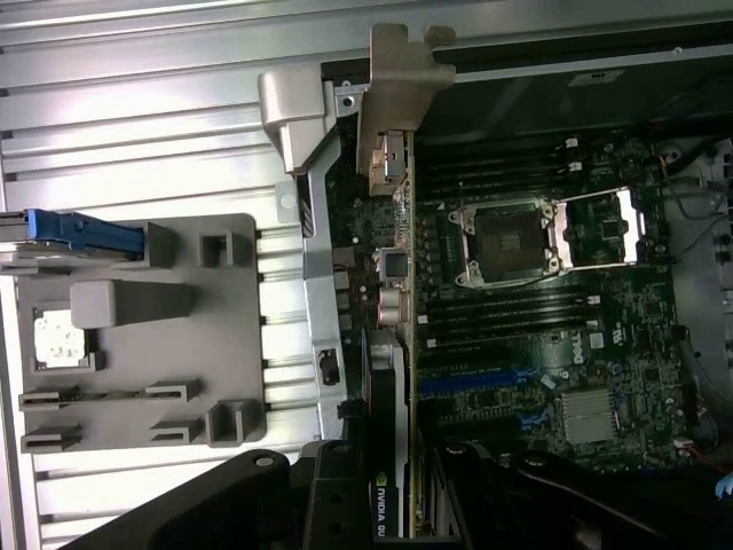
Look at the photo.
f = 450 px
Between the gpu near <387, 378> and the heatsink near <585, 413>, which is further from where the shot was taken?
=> the heatsink
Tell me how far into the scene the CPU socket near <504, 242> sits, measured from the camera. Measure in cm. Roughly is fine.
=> 39 cm
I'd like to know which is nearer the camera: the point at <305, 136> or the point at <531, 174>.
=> the point at <305, 136>
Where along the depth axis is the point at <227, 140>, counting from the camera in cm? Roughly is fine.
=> 42 cm
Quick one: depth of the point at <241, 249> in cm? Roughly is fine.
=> 40 cm
